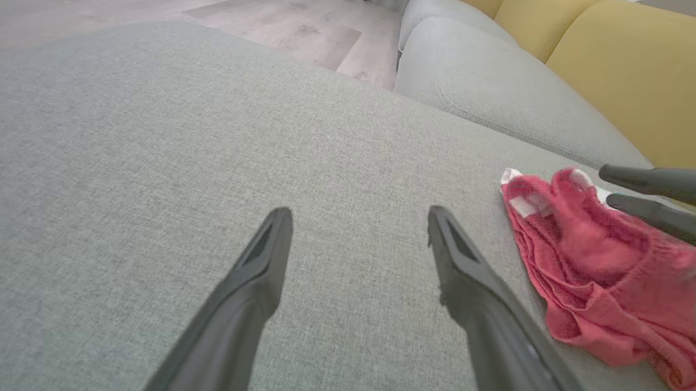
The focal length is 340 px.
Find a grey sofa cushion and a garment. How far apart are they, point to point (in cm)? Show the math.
Grey sofa cushion: at (468, 72), depth: about 75.9 cm
Garment: at (642, 294), depth: about 19.7 cm
Gap in the image plane: about 33.3 cm
Depth gap = 75.9 - 19.7 = 56.2 cm
Distance = sqrt(gap in the image plane^2 + depth gap^2) = sqrt(33.3^2 + 56.2^2) = 65.3 cm
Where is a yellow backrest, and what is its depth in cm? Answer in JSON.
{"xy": [695, 82], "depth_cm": 75.7}
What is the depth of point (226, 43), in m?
0.414
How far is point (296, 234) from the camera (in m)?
0.204
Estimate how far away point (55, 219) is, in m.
0.168
